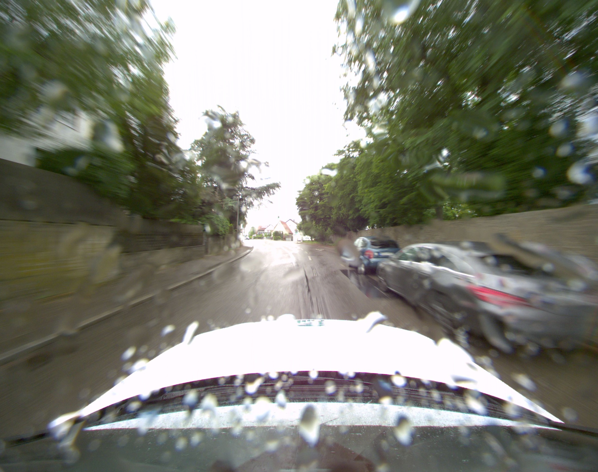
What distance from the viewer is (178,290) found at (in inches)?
262

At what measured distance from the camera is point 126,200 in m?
8.77

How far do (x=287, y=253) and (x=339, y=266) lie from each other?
8.99m

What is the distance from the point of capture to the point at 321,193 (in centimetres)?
3688

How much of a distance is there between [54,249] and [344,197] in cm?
2212

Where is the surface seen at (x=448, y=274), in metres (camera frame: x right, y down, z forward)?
(2.24, 0.61, 3.44)

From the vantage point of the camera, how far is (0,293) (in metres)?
4.32

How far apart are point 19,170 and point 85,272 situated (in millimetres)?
2743

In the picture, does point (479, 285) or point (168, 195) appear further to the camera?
point (168, 195)

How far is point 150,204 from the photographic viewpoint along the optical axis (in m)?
9.20

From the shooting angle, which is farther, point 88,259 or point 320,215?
point 320,215

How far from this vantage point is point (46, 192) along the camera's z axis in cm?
528

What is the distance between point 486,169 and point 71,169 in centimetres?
1202

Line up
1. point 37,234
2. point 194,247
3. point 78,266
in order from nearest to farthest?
point 37,234
point 78,266
point 194,247

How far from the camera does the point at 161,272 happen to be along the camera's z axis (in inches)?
349

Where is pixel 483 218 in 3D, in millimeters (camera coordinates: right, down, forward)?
(6411, -572, 7953)

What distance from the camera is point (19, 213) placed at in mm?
4776

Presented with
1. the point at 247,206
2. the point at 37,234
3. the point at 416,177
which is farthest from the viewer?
the point at 247,206

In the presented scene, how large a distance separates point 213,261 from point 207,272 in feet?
12.6

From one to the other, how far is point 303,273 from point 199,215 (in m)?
10.8

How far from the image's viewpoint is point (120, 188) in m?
7.12

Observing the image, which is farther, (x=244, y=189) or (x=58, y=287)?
(x=244, y=189)

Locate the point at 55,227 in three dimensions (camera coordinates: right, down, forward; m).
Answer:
(-5.99, -0.17, 5.41)
